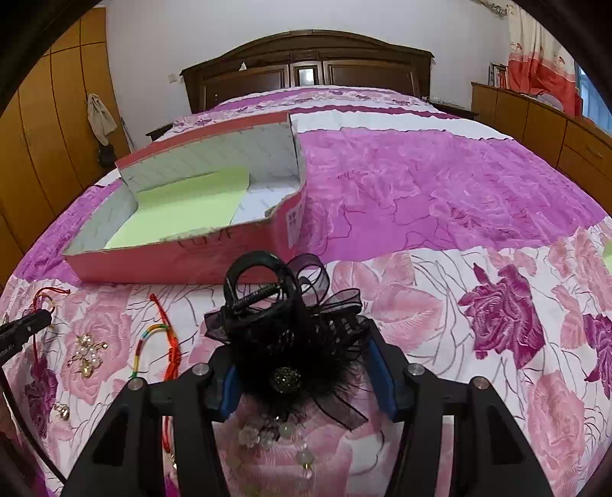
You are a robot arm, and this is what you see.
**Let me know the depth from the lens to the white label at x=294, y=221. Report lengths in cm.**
Looks like 15.1 centimeters.

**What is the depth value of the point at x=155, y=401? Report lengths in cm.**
Estimated at 5.7 centimeters.

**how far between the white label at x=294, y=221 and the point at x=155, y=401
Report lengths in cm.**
Best guess: 12.8 centimeters.

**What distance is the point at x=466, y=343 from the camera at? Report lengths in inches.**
It's roughly 4.3 inches from the lens.

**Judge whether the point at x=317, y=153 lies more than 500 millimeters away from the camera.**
no

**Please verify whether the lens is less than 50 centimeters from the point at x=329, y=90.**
no

